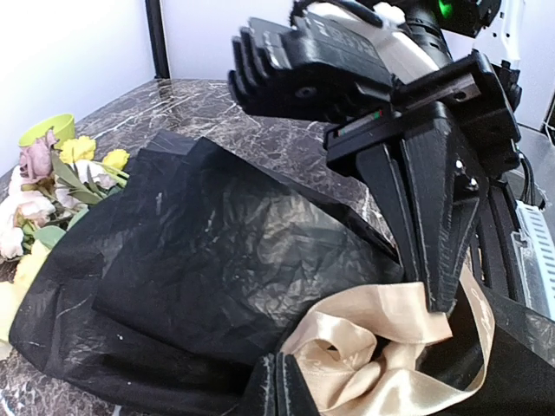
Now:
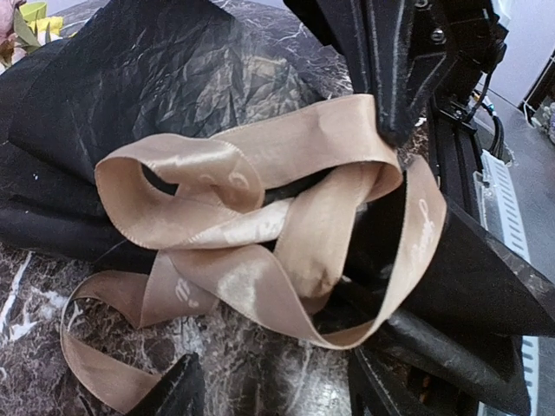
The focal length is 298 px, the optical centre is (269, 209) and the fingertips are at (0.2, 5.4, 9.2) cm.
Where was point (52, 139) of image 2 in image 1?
[141, 314]
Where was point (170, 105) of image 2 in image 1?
[251, 283]
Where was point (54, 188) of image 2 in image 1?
[140, 347]
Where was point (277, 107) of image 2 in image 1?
[342, 269]
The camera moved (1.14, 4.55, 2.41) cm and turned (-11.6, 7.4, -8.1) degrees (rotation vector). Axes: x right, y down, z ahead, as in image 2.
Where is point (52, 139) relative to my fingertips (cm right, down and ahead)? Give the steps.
Match in image 1: (141, 314)
Lens distortion: too large to triangulate
Estimated depth ≈ 10.4 cm
Right of the camera ≈ -9.5 cm
Down from the camera ≈ -3.0 cm
Offset = (right, down, depth) - fingertips = (-9.5, -3.0, 10.4) - (0.2, 5.4, 9.2) = (-9.7, -8.4, 1.2) cm
Is that point where the fingertips would close? no
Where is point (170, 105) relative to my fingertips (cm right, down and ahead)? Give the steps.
Match in image 1: (251, 283)
Lens distortion: too large to triangulate
Estimated depth ≈ 11.1 cm
Right of the camera ≈ -4.0 cm
Down from the camera ≈ -4.2 cm
Offset = (right, down, depth) - fingertips = (-4.0, -4.2, 11.1) - (0.2, 5.4, 9.2) = (-4.2, -9.6, 1.9) cm
Is that point where the fingertips would close? no
